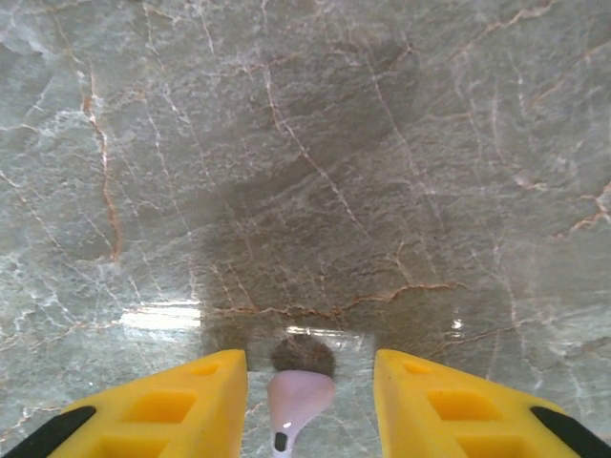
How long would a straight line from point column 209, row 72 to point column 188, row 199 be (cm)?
3
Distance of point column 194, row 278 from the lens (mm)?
90
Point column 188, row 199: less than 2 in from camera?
Nope.
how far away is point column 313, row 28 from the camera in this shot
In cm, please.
7
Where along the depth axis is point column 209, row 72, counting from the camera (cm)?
7
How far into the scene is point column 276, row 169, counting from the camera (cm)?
8
